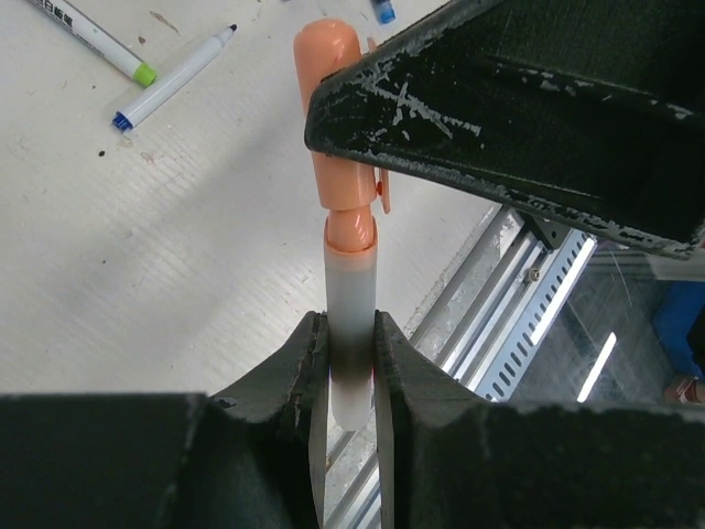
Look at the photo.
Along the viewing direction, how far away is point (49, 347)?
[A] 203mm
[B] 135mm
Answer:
[A] 203mm
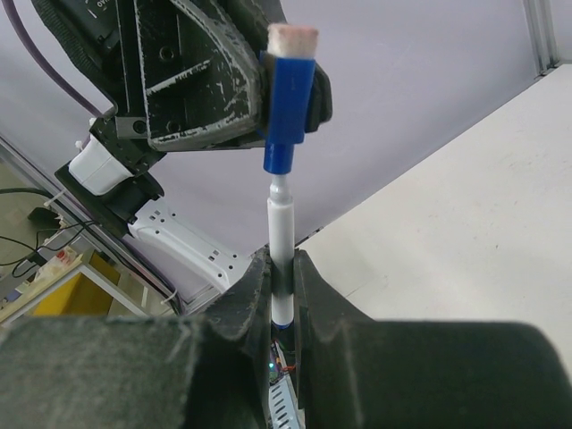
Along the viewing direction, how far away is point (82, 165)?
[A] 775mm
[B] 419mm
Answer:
[B] 419mm
